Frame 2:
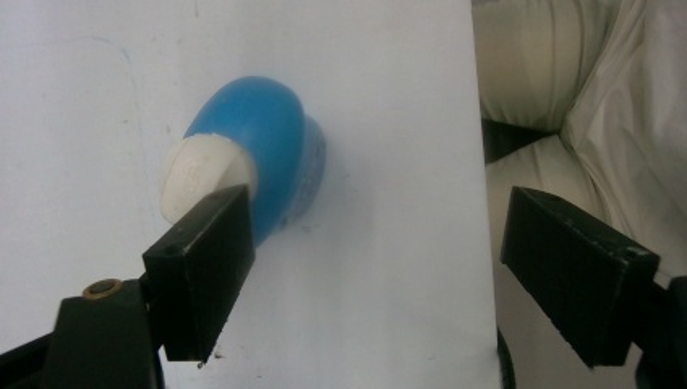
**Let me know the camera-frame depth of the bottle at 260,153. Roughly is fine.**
Roughly 14 centimetres from the viewpoint.

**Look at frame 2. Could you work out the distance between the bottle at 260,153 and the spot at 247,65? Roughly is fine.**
Just about 19 centimetres.

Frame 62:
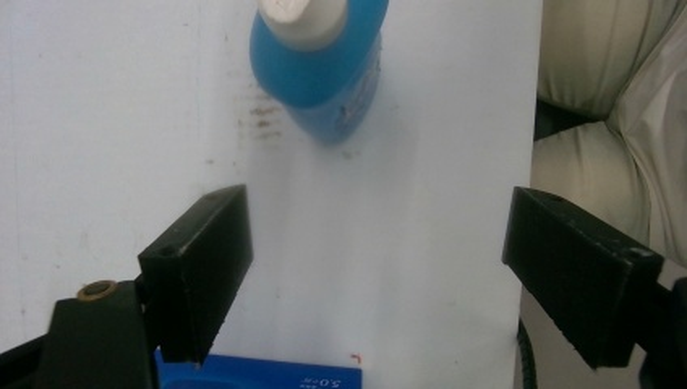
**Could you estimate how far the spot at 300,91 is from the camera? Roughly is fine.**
About 16 centimetres.

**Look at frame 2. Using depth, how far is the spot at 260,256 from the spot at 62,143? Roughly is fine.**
That's roughly 20 centimetres.

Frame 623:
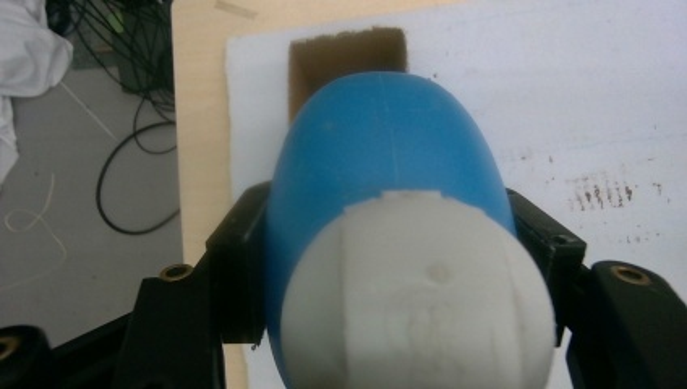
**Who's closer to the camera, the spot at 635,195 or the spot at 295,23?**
Should be the spot at 635,195.

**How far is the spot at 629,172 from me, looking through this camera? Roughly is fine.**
Its depth is about 41 centimetres.

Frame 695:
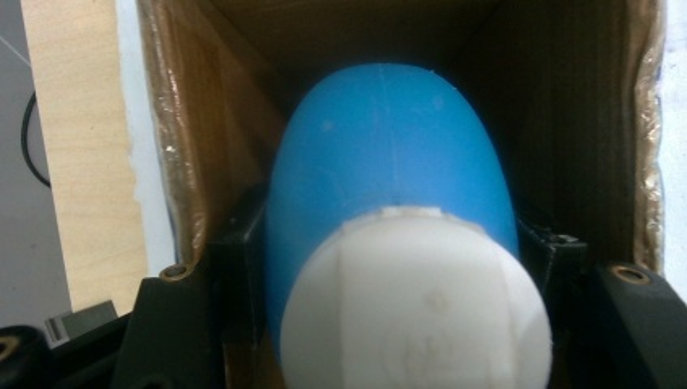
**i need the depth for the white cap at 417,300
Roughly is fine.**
The camera is 5 centimetres from the white cap at 417,300.

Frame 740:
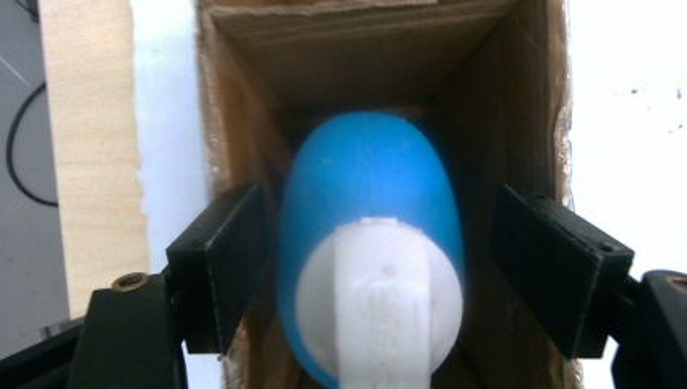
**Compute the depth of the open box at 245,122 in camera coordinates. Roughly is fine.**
Approximately 12 centimetres.

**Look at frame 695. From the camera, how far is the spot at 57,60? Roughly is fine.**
I'd estimate 26 centimetres.

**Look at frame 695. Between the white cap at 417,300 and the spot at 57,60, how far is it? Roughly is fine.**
That's roughly 33 centimetres.

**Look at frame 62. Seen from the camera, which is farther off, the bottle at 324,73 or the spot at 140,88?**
The spot at 140,88 is farther.

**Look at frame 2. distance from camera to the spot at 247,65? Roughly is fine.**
31 centimetres, roughly.

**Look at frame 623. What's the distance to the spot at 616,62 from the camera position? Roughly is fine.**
42 centimetres from the camera.

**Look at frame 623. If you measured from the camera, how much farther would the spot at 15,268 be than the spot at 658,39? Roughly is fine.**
About 79 centimetres.

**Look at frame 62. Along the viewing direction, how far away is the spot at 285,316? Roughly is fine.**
I'd estimate 33 centimetres.

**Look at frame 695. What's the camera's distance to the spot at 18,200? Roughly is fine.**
That's 96 centimetres.

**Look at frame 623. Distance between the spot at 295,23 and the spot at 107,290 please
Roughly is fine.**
I get 114 centimetres.

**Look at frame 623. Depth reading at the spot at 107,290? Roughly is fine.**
Around 117 centimetres.

